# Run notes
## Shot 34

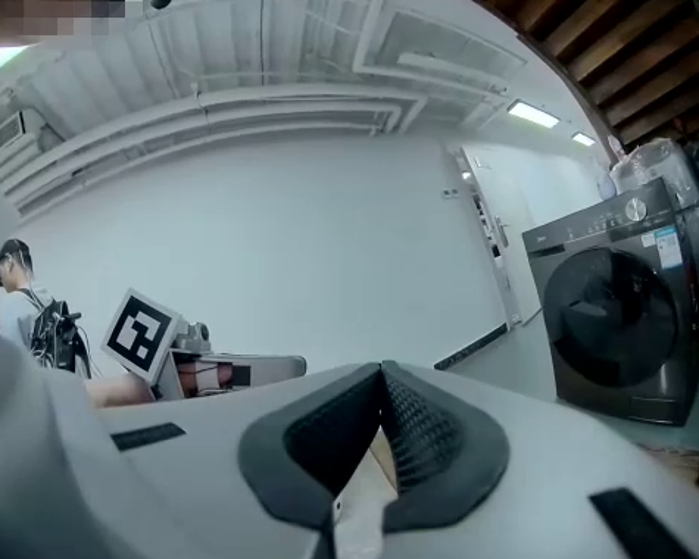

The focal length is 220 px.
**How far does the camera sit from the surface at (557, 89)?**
Approx. 1.41 meters

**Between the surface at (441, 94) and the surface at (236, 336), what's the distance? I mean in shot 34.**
Approx. 2.68 meters

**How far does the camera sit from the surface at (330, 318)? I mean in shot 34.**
Approx. 1.58 meters

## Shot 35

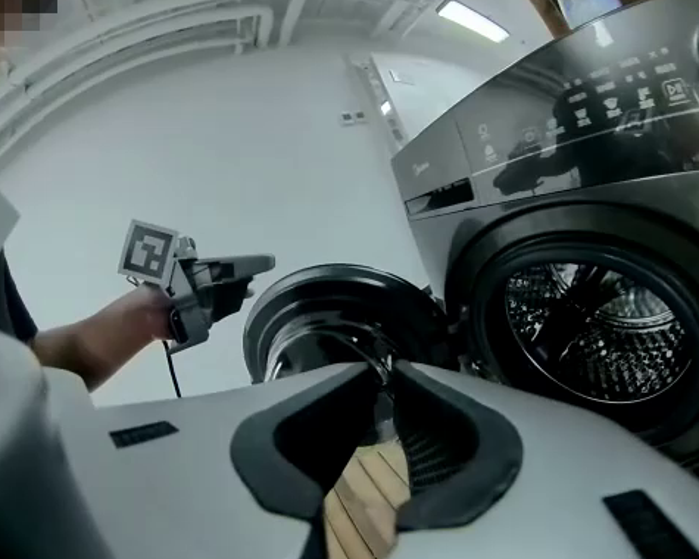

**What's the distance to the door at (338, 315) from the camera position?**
Approx. 0.40 meters

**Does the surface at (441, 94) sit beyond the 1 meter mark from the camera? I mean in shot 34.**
Yep

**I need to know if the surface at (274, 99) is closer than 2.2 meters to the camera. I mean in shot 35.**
Yep

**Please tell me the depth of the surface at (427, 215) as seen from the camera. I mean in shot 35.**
Approx. 0.36 meters

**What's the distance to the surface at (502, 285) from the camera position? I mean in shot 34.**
Approx. 1.88 meters

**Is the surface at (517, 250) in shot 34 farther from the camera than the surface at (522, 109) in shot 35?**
Yep

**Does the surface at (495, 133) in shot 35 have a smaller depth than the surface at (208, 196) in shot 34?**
Yep

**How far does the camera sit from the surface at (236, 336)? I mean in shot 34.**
Approx. 1.44 meters

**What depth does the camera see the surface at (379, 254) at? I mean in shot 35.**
Approx. 1.53 meters

